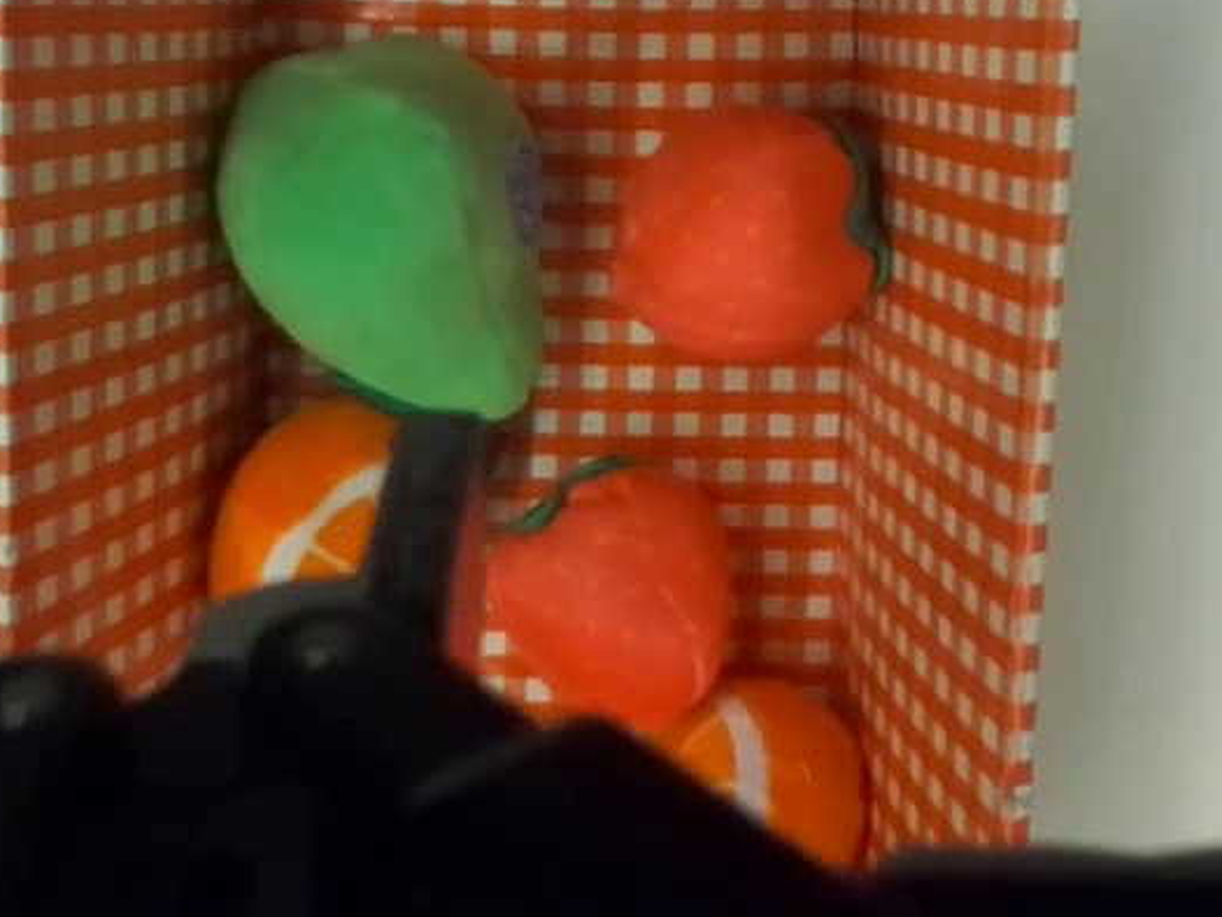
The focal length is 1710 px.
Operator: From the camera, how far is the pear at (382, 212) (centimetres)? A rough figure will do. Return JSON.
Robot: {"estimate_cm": 32}
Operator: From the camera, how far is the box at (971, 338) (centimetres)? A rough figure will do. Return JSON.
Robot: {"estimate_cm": 31}
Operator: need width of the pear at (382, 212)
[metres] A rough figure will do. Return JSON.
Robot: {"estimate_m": 0.06}
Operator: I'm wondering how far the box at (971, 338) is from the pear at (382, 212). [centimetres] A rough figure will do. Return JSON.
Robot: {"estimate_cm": 11}
